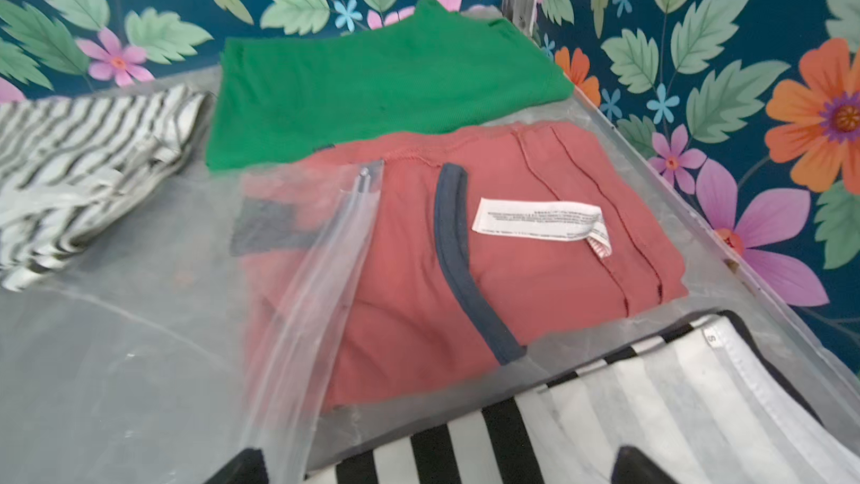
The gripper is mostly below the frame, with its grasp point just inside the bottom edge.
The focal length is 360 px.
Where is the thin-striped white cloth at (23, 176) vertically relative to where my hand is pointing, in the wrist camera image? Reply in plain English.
It's 0.016 meters up.
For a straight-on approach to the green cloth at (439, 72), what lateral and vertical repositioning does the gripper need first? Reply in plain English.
Needs 0.009 meters to the right and 0.089 meters up to point at the green cloth at (439, 72).
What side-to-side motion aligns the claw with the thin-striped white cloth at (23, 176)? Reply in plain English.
Just about 0.343 meters to the left.
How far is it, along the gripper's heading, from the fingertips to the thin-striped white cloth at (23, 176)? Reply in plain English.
Still 0.234 meters.
